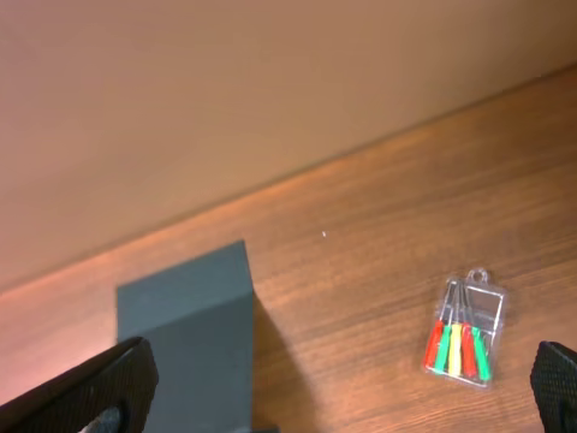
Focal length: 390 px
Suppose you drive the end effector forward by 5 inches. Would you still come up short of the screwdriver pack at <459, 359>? yes
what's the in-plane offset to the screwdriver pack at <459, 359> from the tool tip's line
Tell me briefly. Roughly 4.8 inches to the right and 9.5 inches down.
